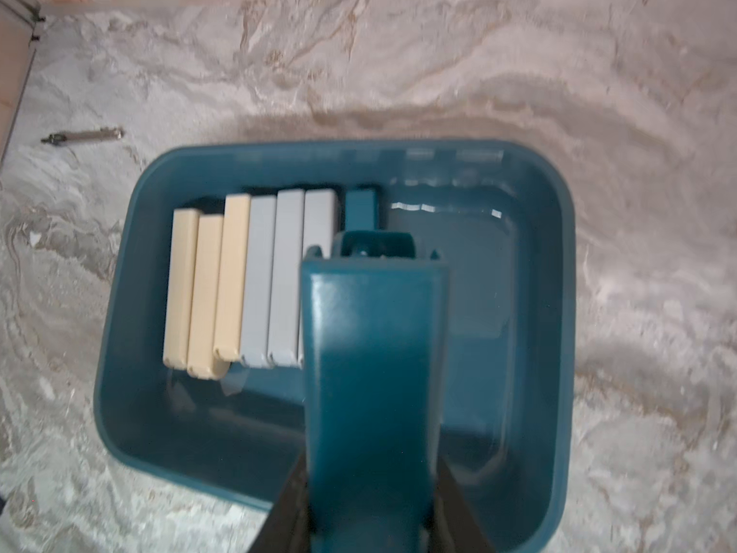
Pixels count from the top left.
What is the distance between the camera and the storage box at pixel [125, 418]? About 26.9 cm.
please estimate depth for the surface at [380, 177] About 26.4 cm.
For this photo, is the surface at [384, 63] or the surface at [149, 450] closer to the camera? The surface at [149, 450].
From where the camera sits, does the surface at [74, 511] lie nearer than the surface at [732, 147]? Nope.
How far does the camera sit from the surface at [148, 187]? About 28.2 cm.
How far does the camera sit from the surface at [202, 31]? About 39.0 cm.
